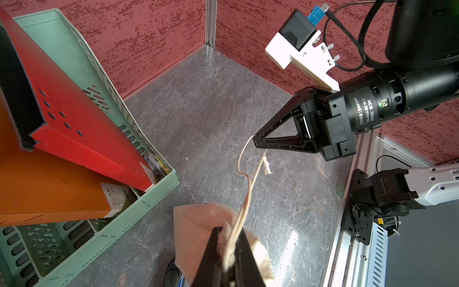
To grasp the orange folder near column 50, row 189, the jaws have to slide left.
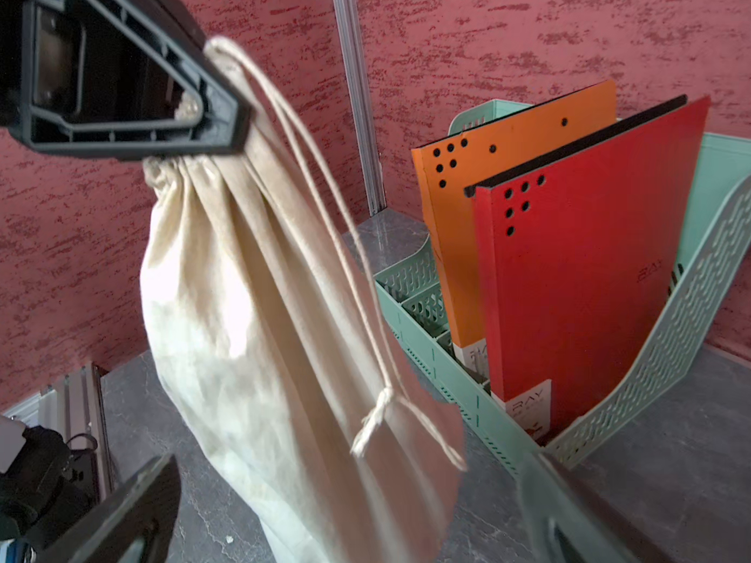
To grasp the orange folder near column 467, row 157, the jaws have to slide right.
